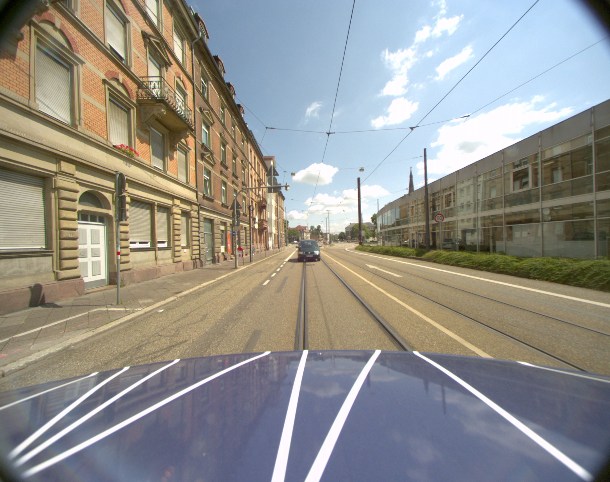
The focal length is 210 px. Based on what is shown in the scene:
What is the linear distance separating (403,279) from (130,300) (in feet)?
31.5

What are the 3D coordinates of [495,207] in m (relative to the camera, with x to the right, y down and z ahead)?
(13.28, -2.53, 15.01)

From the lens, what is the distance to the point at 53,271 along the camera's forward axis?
19.2 ft

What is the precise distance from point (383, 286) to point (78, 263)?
995cm

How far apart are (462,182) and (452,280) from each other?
44.6 feet

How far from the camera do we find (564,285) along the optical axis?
6650mm

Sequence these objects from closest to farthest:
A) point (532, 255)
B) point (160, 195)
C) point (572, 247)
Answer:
point (160, 195)
point (572, 247)
point (532, 255)

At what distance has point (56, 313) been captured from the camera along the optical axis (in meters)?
5.31

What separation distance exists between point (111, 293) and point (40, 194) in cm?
346

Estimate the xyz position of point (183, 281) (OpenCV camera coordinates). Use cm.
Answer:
(-547, 169, 956)

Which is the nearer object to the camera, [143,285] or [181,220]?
[143,285]

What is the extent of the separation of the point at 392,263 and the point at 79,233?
15157 millimetres

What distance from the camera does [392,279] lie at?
8.78 m

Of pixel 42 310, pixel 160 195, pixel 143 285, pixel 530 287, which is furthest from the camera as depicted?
pixel 160 195

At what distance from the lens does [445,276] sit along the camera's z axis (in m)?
9.07

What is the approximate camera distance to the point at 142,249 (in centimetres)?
934

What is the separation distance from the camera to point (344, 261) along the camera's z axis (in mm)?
16475

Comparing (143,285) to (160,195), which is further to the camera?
(160,195)

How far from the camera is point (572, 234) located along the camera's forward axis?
16.0 metres

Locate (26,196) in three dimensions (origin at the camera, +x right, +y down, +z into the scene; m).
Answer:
(-7.14, -1.19, 5.47)

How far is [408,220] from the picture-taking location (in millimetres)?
26907

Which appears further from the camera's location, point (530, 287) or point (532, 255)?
point (532, 255)

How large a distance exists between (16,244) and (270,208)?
36377mm
